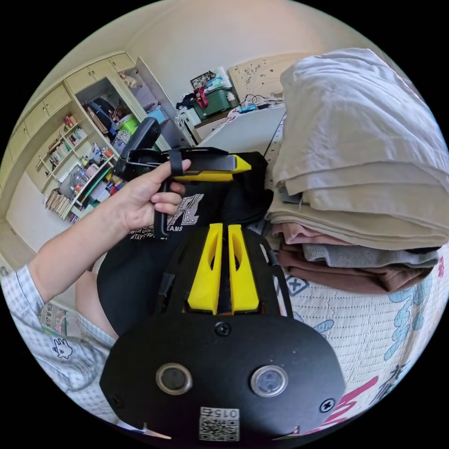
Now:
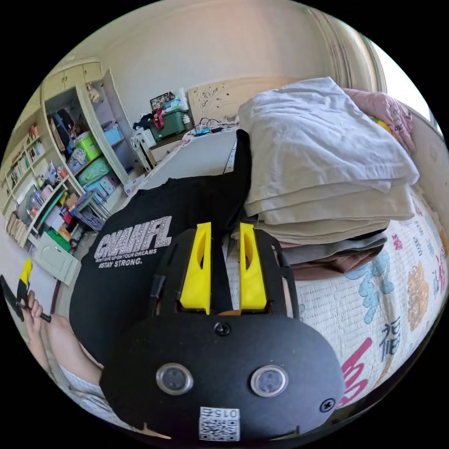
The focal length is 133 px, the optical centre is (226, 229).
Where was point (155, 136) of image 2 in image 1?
[200, 114]
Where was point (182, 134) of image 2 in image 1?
[228, 112]
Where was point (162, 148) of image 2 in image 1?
[208, 125]
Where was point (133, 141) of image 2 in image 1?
[177, 121]
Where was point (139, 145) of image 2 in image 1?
[184, 124]
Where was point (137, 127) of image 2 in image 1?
[180, 107]
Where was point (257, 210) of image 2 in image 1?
[301, 187]
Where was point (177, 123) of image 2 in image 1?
[221, 100]
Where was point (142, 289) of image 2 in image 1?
[164, 263]
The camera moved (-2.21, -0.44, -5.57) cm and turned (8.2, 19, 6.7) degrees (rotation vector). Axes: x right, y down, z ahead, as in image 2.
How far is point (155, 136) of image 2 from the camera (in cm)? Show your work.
Match in image 1: (200, 114)
Lens distortion: too large to triangulate
Estimated depth ≈ 188.6 cm
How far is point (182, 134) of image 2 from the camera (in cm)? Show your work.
Match in image 1: (228, 112)
Lens distortion: too large to triangulate
Estimated depth ≈ 178.2 cm
